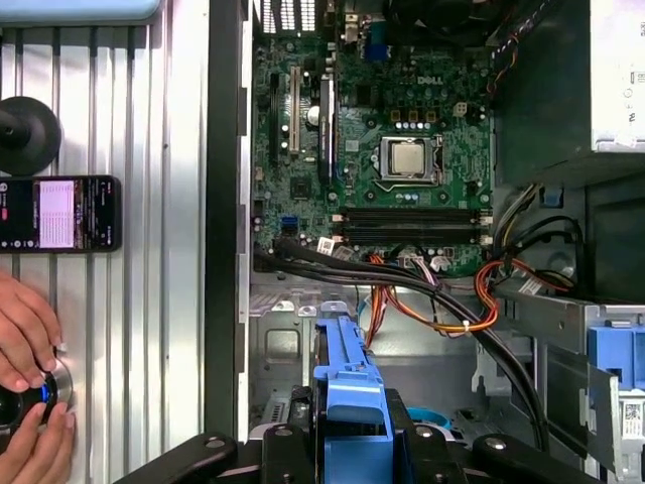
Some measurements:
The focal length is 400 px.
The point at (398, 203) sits 409 millimetres from the camera.
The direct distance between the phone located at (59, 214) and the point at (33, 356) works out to 145 millimetres.
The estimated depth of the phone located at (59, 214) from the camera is 408 millimetres.
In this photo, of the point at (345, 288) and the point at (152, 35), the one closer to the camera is the point at (345, 288).
